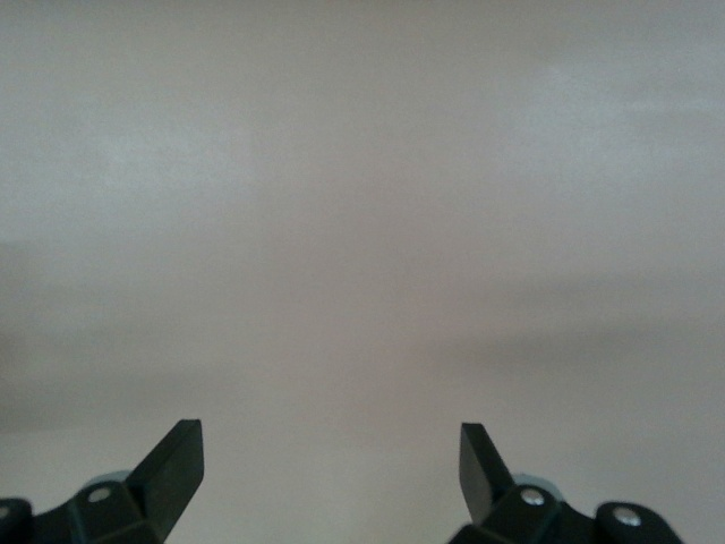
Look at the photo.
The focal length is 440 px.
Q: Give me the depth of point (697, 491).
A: 0.598 metres.
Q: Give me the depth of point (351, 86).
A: 0.517 metres.
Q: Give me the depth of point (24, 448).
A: 0.587 metres.
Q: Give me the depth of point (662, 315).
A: 0.560 metres.
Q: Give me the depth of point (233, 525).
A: 0.607 metres.
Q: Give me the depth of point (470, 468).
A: 0.134 metres.
